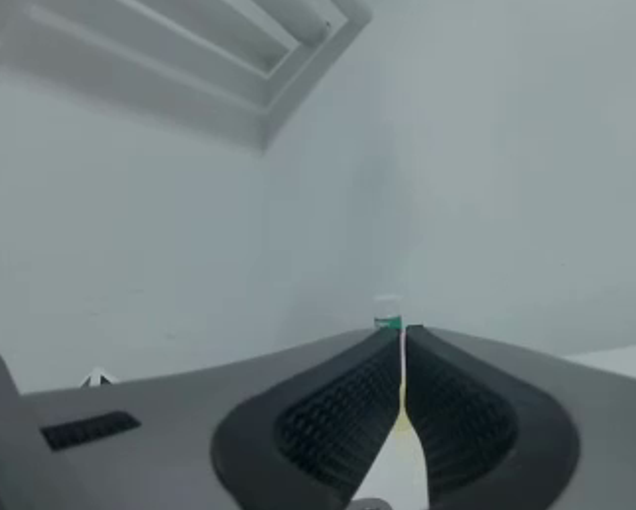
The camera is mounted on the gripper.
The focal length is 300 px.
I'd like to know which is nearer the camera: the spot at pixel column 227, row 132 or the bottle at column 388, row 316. the bottle at column 388, row 316
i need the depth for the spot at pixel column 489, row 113 about 623 mm
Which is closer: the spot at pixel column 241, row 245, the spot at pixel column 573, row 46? the spot at pixel column 573, row 46
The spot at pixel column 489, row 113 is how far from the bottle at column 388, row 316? about 594 mm
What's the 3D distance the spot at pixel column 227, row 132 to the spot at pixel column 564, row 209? about 1084 mm
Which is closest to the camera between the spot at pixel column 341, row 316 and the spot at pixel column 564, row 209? the spot at pixel column 564, row 209
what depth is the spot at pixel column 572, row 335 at about 561 mm
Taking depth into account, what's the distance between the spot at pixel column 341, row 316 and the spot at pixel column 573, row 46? about 1040 mm
